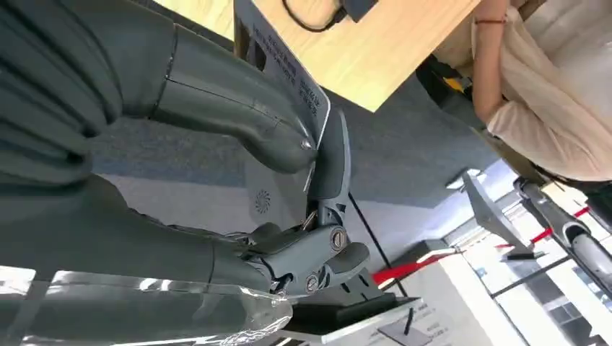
**What's the 3D distance the point at x=595, y=261 to the point at x=592, y=307 (cm)? No need to be exact. Number only.**
427

**Guess how far the point at x=592, y=307 is from the lens. In cm, please. No need to be exact. Number only.**
420

**Could you tell me how far apart the point at x=568, y=324 and the point at x=551, y=331 really are (cm)? No need to be exact. Number only.**
23

**From the camera, how far is the point at x=422, y=178 (cm)? No need to be exact. Number only.**
295

